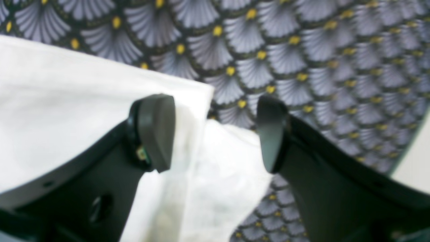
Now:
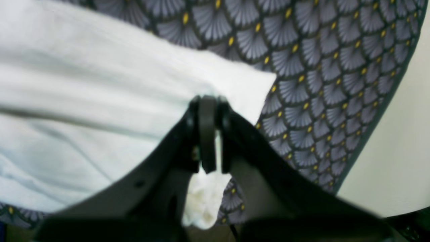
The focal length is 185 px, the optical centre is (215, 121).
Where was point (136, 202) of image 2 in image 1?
on the gripper
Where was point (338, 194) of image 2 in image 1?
hidden
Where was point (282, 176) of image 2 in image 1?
on the gripper
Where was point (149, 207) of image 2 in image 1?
on the gripper
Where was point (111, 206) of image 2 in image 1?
on the gripper
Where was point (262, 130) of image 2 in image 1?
hidden
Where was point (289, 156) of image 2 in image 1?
hidden
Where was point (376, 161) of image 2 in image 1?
hidden
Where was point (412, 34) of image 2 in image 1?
out of view
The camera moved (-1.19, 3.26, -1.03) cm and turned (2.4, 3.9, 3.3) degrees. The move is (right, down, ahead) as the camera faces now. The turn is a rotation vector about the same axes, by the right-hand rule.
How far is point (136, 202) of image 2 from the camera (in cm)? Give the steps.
Same point in image 1: it moves with the camera, so can't triangulate
Depth ≈ 5.1 cm
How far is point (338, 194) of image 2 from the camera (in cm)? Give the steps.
Same point in image 1: hidden, so can't triangulate
Depth ≈ 28.2 cm
